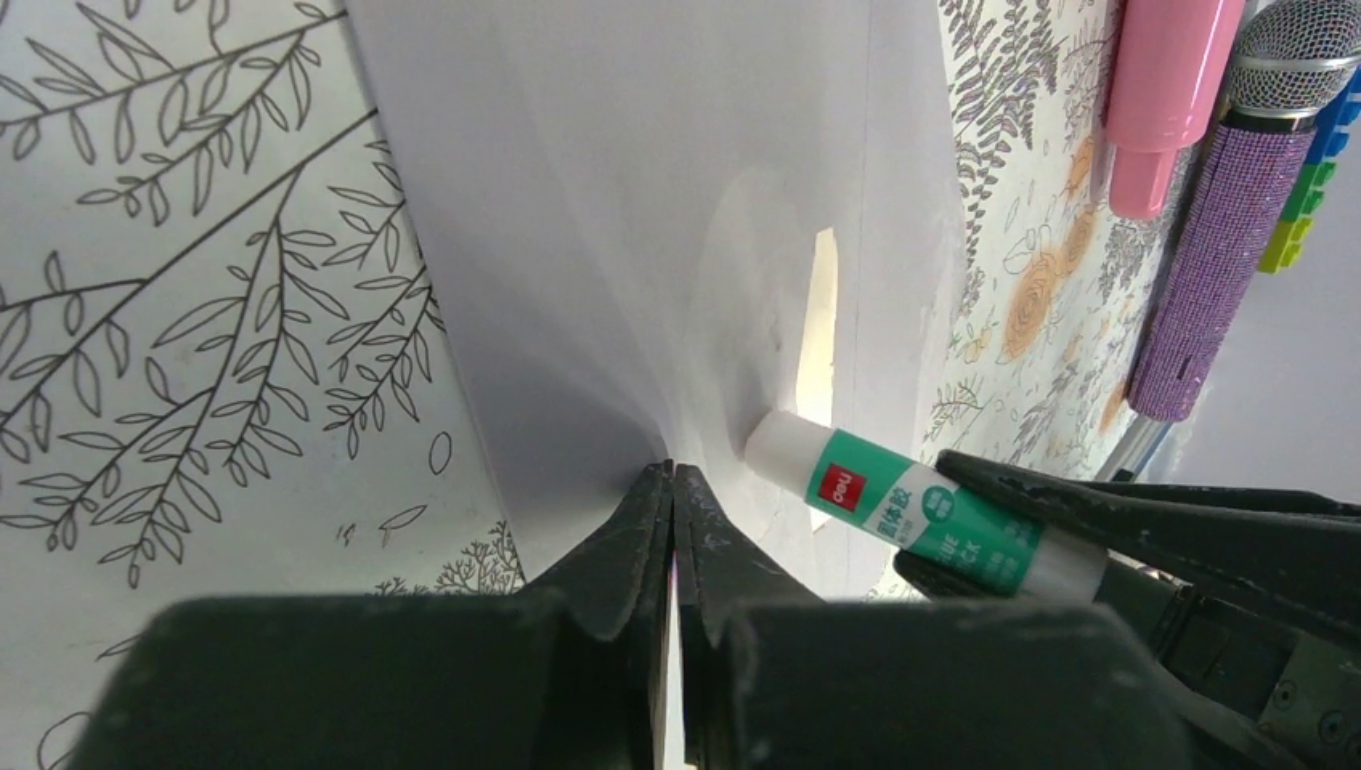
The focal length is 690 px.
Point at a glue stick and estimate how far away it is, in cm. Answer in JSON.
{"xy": [886, 493], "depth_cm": 14.7}
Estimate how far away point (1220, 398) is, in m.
0.67
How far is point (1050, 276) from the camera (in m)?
0.28
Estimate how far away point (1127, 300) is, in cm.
38.0
